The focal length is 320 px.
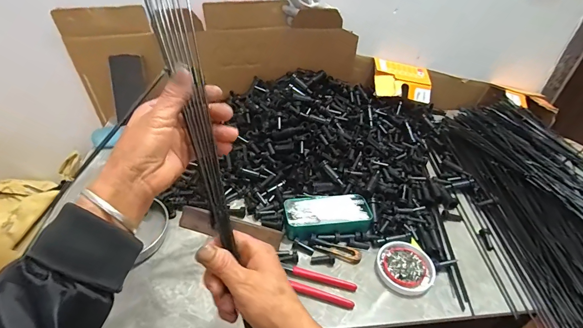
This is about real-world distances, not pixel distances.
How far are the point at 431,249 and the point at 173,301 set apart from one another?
0.42m

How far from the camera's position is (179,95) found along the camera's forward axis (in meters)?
0.31

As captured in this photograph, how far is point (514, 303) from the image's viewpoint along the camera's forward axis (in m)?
0.51

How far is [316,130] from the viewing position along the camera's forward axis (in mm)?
669

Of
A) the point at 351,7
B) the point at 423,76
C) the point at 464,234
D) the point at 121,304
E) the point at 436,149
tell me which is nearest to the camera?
the point at 121,304

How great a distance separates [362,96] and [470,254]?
47.4 centimetres

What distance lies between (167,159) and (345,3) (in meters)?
1.01

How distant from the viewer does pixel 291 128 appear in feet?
2.24

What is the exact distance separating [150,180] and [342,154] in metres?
0.42

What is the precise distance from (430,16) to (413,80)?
0.31m

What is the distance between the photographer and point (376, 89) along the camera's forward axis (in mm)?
859

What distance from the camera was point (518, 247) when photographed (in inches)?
23.44

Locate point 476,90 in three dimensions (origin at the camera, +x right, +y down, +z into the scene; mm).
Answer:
(582, -231, 1009)

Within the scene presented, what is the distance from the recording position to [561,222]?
0.64 meters

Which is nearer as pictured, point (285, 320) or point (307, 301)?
point (285, 320)

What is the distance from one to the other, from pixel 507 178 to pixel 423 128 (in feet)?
0.80

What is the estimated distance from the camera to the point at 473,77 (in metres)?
1.00

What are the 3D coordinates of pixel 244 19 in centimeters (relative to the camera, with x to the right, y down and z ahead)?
(-11.1, -34.3, 76.1)

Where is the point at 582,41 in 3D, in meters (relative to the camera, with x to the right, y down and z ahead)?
(0.873, -0.368, 0.960)

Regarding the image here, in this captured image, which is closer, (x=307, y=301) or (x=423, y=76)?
(x=307, y=301)

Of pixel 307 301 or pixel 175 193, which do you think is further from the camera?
pixel 175 193

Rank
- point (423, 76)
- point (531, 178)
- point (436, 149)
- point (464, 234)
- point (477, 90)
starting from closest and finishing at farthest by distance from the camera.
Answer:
point (464, 234) < point (531, 178) < point (436, 149) < point (423, 76) < point (477, 90)

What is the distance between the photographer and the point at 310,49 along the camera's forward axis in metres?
0.82
